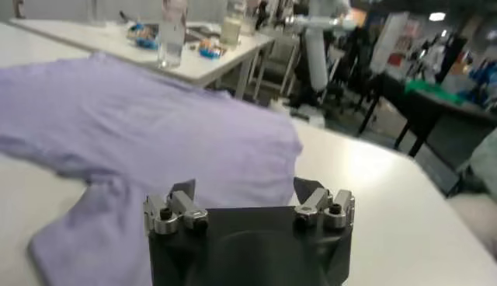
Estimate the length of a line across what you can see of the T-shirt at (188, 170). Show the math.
Physical size ~ 27.9 cm
Opposite edges: (51, 170), (293, 170)
Size in the image = 293 - 51 = 242 px
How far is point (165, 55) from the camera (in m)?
0.639
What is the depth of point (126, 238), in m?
0.219
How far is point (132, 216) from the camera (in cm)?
23.8
